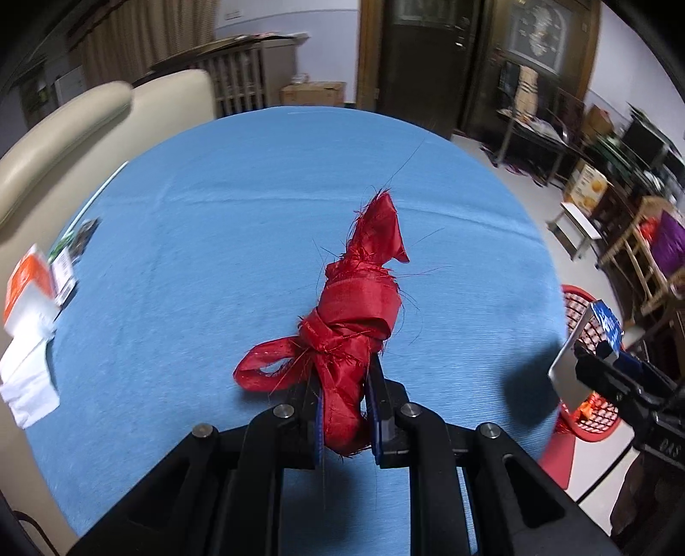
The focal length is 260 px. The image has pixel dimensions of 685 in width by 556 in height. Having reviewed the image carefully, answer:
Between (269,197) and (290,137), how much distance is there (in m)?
0.204

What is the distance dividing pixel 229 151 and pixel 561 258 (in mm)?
1669

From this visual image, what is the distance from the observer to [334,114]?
19.57 inches

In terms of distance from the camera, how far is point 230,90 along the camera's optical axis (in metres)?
1.429

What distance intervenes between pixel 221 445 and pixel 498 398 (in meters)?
0.191

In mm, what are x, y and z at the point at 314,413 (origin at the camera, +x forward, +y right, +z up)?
(76, -8, -38)

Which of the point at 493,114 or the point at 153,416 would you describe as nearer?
the point at 153,416

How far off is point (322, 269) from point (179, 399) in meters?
0.165

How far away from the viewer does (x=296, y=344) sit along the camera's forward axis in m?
0.119

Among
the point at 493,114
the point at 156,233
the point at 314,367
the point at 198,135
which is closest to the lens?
the point at 314,367

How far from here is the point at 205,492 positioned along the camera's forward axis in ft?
0.148

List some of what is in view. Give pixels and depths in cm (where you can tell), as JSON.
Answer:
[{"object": "cream sofa", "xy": [64, 128]}, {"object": "orange-and-white packet", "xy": [30, 290]}, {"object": "blue-covered table", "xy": [214, 239], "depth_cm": 25.6}, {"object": "small printed wrapper", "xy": [69, 260]}]

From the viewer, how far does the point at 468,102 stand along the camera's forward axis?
5.847ft

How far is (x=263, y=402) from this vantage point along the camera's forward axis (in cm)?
16.7

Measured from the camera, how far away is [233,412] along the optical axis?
0.161 m

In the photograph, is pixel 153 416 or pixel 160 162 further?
pixel 160 162

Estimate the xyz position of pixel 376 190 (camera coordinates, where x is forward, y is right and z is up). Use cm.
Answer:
(30.8, 4.3, 12.8)

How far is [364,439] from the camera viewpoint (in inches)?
3.50
